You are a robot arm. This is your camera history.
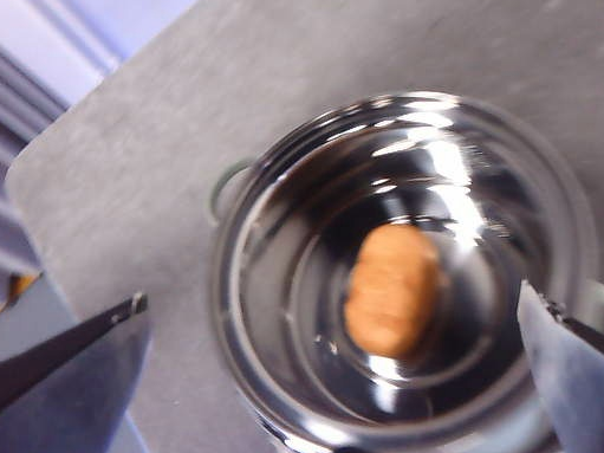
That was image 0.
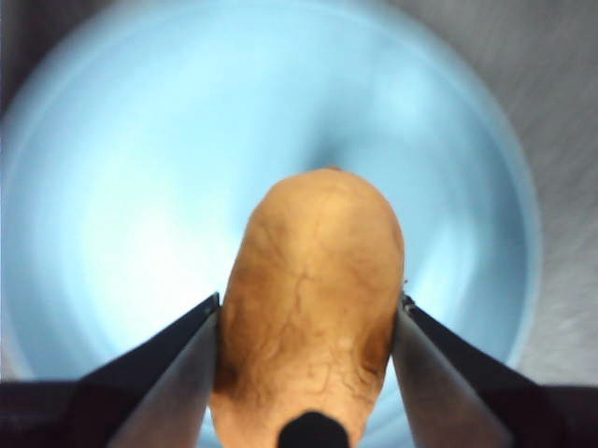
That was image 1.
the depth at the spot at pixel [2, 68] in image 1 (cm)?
14.6 centimeters
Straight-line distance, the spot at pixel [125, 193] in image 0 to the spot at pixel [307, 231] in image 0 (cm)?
30.3 centimeters
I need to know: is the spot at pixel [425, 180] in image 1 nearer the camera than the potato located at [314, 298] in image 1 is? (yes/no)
no
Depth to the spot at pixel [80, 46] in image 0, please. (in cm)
134.8 centimeters
